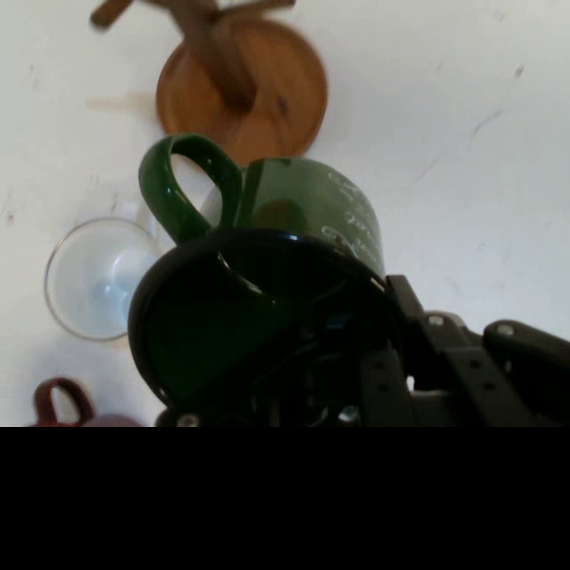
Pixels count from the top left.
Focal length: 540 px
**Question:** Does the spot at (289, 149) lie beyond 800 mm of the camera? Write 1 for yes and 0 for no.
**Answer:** 0

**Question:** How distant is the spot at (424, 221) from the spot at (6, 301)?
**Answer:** around 358 mm

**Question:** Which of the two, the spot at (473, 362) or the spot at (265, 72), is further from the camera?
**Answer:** the spot at (265, 72)

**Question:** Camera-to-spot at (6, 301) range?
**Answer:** around 465 mm

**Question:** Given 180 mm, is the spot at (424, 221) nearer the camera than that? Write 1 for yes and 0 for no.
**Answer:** 0

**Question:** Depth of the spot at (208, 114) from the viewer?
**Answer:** around 474 mm

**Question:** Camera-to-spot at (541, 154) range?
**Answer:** around 432 mm

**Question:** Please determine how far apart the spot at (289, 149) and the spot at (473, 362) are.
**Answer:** around 359 mm

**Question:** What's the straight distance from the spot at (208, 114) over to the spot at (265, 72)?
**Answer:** around 63 mm

